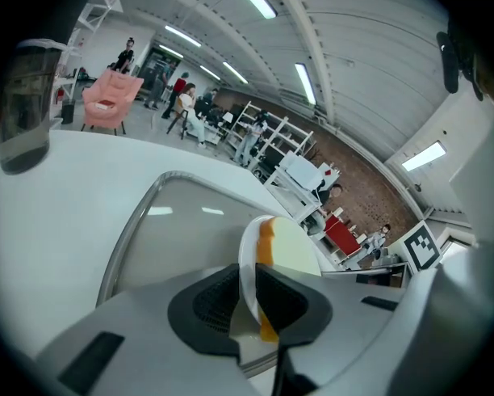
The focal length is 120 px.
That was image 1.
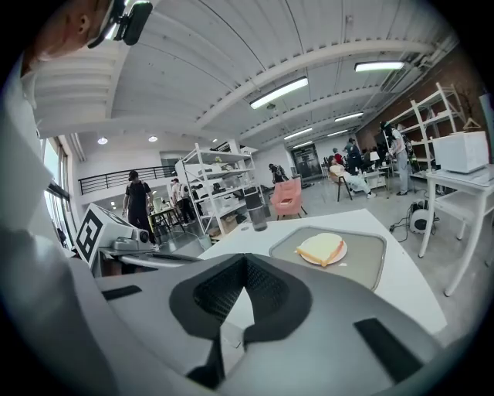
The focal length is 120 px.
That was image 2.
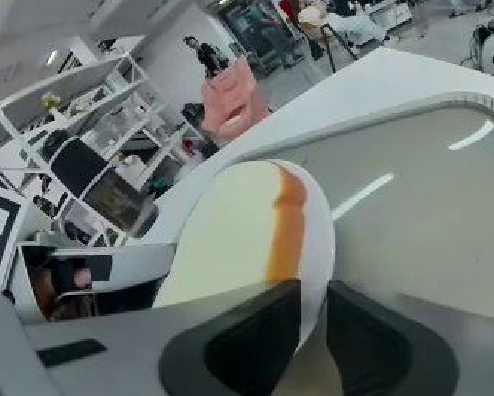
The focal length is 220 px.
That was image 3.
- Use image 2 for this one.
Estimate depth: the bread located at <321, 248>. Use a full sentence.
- The distance between the lens and the bread located at <321, 248> is 0.31 meters.
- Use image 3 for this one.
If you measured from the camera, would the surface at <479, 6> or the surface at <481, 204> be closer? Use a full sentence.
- Depth-wise, of the surface at <479, 6> and the surface at <481, 204>, the nearer is the surface at <481, 204>.
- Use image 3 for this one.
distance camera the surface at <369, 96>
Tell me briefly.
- The surface at <369, 96> is at a depth of 0.24 meters.
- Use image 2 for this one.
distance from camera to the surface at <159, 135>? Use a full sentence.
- In camera coordinates, the surface at <159, 135> has a depth of 5.31 meters.
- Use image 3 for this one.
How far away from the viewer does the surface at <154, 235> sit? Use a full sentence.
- The estimated depth of the surface at <154, 235> from the camera is 0.44 meters.
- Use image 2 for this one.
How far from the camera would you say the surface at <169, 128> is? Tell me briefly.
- The surface at <169, 128> sits 2.22 meters from the camera.
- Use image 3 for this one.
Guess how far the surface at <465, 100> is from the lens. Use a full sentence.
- The distance from the camera to the surface at <465, 100> is 0.12 meters.
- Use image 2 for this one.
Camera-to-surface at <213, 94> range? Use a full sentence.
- The z-distance from the camera to the surface at <213, 94> is 1.90 meters.
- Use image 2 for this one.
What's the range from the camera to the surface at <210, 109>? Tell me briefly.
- The surface at <210, 109> sits 2.25 meters from the camera.
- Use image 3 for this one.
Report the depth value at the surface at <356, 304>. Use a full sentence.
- The distance between the camera and the surface at <356, 304> comes out to 0.07 meters.
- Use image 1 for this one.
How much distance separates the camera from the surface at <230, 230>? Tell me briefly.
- The camera depth at the surface at <230, 230> is 0.18 meters.
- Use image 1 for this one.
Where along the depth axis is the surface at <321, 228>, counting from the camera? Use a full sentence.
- From where the picture was taken, the surface at <321, 228> is about 2.20 meters away.
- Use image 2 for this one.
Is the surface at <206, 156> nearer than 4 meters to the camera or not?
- Yes.
